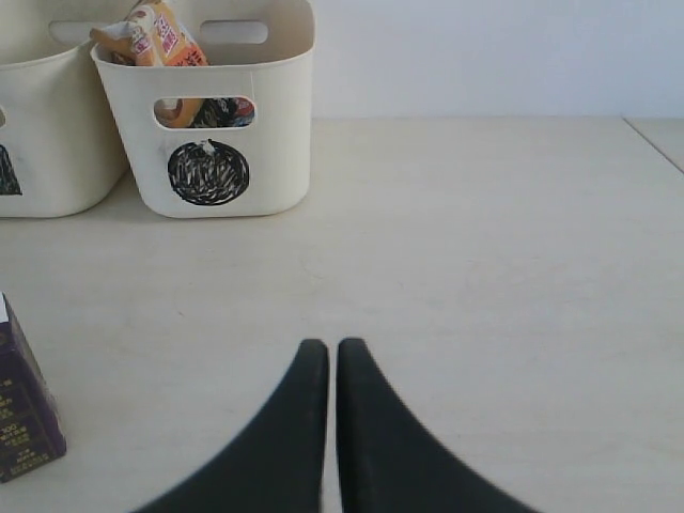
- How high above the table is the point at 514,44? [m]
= 0.091
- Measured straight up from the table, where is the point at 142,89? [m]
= 0.128
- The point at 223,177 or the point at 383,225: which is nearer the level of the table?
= point at 383,225
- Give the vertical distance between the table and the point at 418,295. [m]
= 0.000
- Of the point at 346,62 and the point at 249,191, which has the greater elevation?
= point at 346,62
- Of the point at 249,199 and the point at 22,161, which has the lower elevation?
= point at 249,199
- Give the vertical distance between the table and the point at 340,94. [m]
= 0.031
